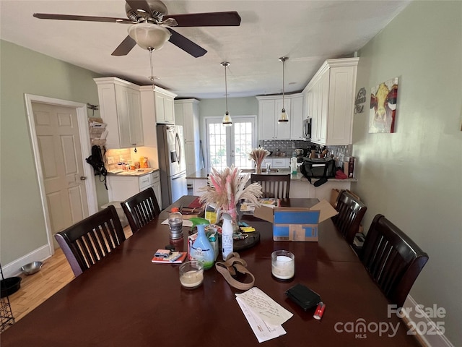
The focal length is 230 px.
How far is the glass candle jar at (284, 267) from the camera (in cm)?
109.7
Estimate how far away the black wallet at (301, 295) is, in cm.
94.9
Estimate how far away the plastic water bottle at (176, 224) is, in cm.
149.0
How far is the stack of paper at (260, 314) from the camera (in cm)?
89.3
